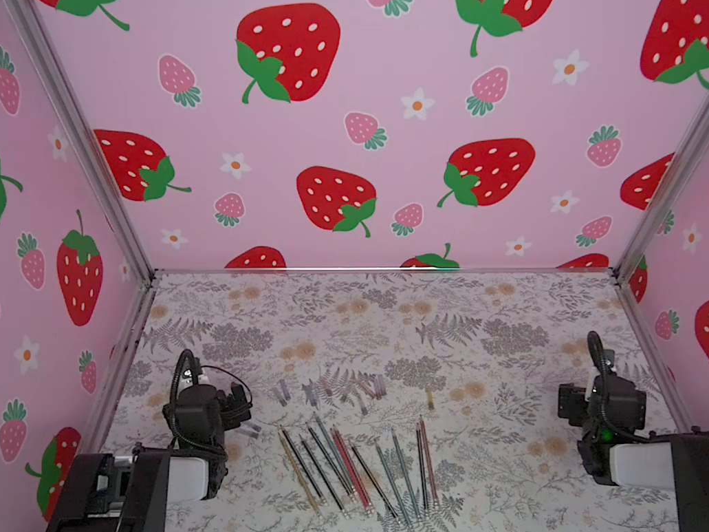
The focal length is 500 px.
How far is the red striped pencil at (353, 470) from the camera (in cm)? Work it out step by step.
True size ≈ 16.2 cm
Opposite edges: (335, 429), (371, 510)
Size in the image = √((371 - 335)² + (510 - 429)²) = 89 px
Distance from the camera = focal length × true size / size in the image = 500 × 16.2 / 89 = 91.0 cm
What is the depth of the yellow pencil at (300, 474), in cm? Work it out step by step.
True size ≈ 17.4 cm
Opposite edges: (279, 432), (322, 515)
Size in the image = √((322 - 279)² + (515 - 432)²) = 93 px
Distance from the camera = focal length × true size / size in the image = 500 × 17.4 / 93 = 93.5 cm
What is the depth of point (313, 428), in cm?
97.4
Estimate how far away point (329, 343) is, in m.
1.107
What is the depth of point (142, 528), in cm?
46.4
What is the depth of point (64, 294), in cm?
94.3
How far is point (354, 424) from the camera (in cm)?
98.4
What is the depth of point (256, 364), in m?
1.069
